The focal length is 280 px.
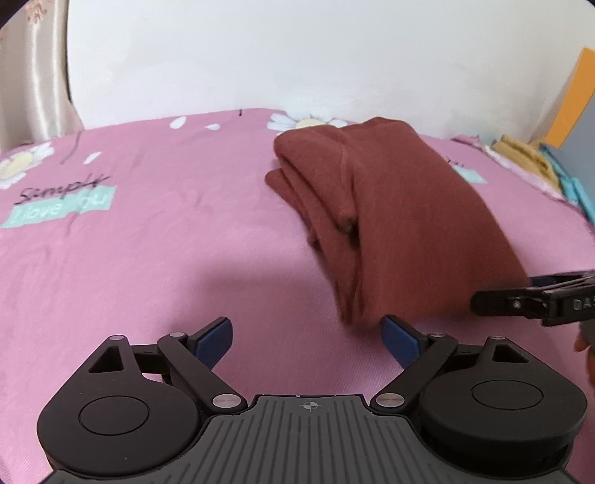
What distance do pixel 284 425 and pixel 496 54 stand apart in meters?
0.893

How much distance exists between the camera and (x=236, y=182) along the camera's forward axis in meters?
0.310

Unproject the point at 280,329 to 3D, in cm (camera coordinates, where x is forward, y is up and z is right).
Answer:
(18.3, -5.2, -1.8)

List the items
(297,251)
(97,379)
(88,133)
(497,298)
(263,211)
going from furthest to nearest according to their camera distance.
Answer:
(88,133) → (263,211) → (297,251) → (497,298) → (97,379)

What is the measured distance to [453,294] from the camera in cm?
18.2

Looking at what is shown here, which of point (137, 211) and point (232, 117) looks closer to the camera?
point (137, 211)

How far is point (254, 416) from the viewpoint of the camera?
0.056 m

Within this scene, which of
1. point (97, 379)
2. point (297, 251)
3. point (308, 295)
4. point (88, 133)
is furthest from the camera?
point (88, 133)

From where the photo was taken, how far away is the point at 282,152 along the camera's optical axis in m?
0.271

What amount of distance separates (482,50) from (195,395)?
0.850m

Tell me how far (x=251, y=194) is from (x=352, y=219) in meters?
0.144

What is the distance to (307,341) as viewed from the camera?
0.583 feet

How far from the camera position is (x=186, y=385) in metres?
0.068

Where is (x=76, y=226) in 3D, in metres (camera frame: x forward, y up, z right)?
(0.221, 0.029, -0.251)

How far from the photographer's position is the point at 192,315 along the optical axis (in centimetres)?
18.1

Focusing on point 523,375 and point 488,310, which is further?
point 488,310

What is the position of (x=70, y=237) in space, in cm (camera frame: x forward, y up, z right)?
(21.0, 1.6, -24.8)

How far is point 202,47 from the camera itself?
35.3cm

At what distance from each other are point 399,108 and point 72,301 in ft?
2.226

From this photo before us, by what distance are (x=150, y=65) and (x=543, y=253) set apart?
69.3cm

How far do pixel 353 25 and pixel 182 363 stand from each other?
22.98 inches

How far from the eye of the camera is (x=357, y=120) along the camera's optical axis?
55.2 cm
